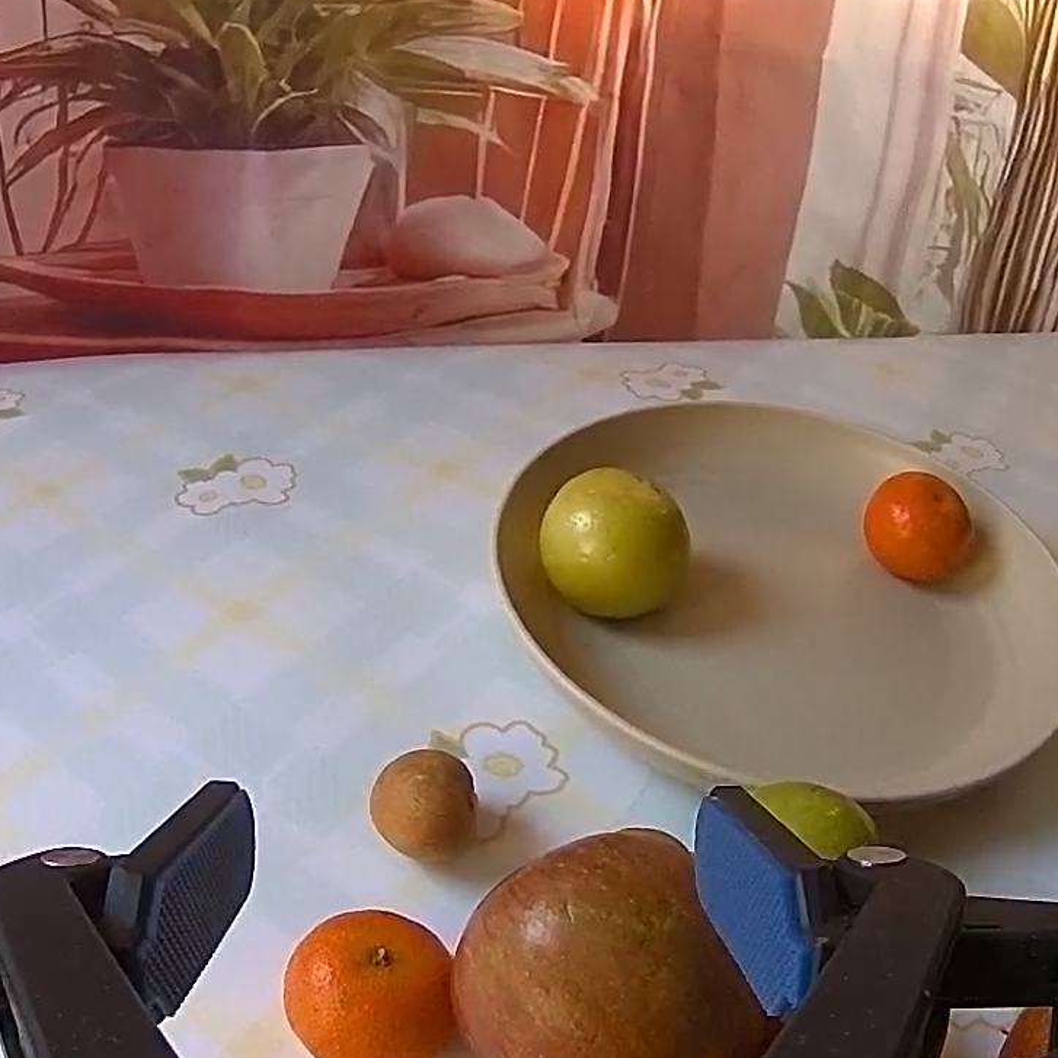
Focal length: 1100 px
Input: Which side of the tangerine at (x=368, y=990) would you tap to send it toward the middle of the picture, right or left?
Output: left
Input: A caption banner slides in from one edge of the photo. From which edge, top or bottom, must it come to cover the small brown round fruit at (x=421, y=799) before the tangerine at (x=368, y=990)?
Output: top
